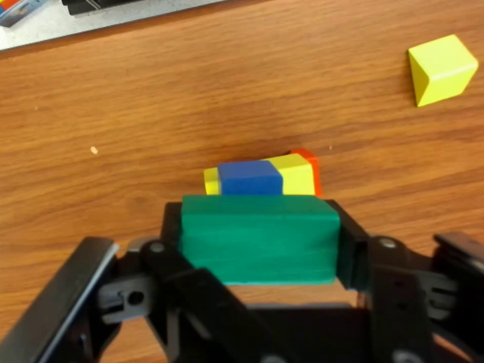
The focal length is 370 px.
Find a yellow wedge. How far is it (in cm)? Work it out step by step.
Location: (443, 71)
Opposite edges: (434, 40), (451, 97)
Span in the image = √((451 - 434)² + (97 - 40)²) = 59 px
Actual span ≈ 3.9 cm
Distance from the camera = focal length × actual span / span in the image = 370 × 3.9 / 59 = 24.5 cm
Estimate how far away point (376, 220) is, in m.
0.280
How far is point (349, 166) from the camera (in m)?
0.267
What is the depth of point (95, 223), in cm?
28.4
